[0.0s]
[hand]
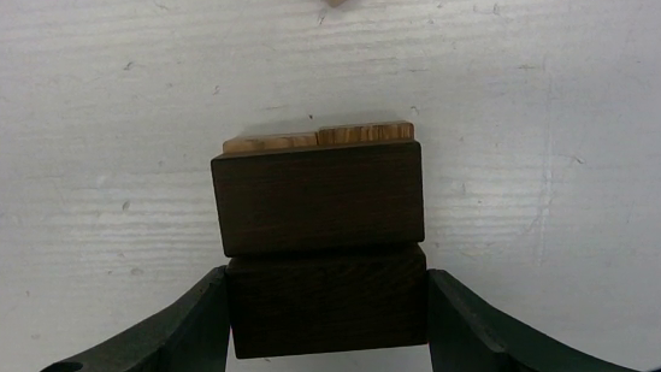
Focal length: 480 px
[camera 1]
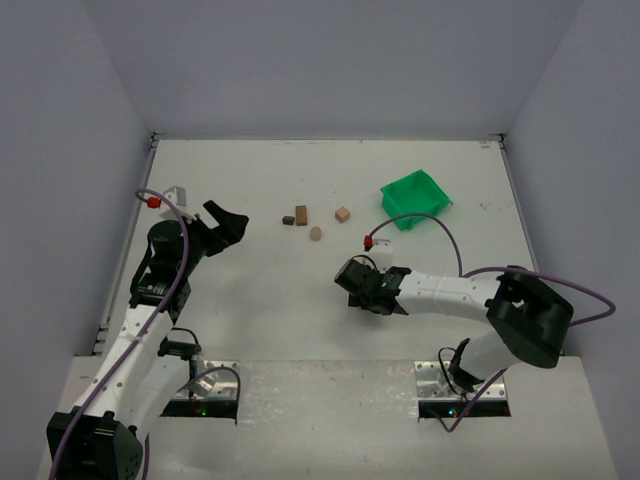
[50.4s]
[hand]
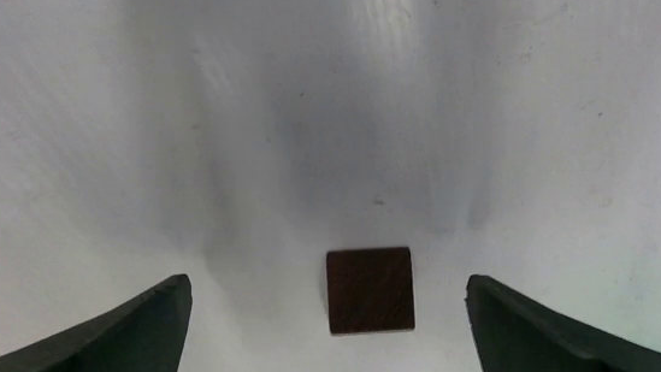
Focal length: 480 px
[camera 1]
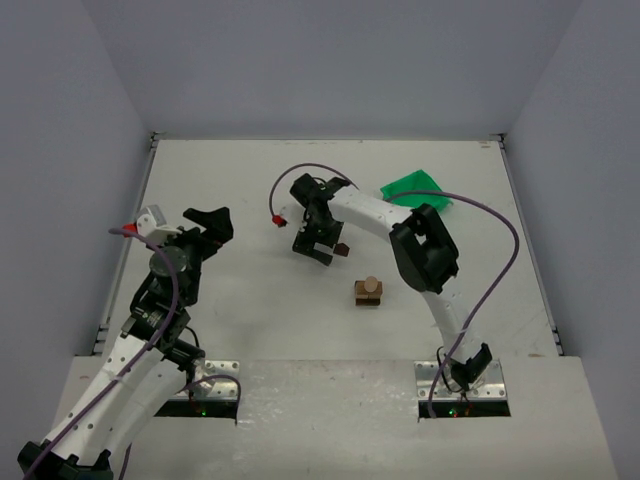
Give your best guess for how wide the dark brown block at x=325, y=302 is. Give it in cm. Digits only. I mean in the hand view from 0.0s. 3.0
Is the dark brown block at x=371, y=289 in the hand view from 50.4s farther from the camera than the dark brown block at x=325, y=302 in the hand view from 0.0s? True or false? true
